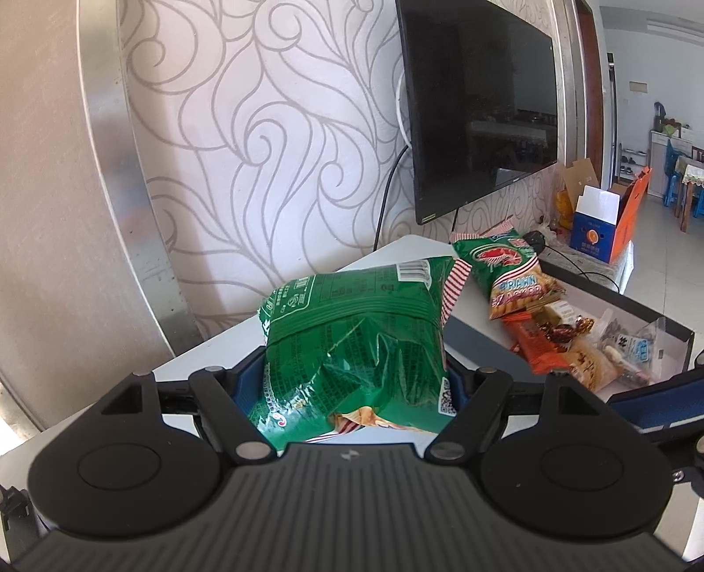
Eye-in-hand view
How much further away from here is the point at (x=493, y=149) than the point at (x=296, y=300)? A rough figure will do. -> ~61 centimetres
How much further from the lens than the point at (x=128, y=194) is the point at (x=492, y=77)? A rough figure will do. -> ~34 centimetres
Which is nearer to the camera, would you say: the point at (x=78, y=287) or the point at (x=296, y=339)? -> the point at (x=296, y=339)
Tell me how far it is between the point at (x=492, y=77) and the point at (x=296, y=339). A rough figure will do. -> ~83 centimetres
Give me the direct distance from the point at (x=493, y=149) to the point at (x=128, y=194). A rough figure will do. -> ~80 centimetres
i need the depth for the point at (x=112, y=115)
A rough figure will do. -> ~27 centimetres
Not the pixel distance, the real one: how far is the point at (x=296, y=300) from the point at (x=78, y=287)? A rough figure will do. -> ~37 centimetres
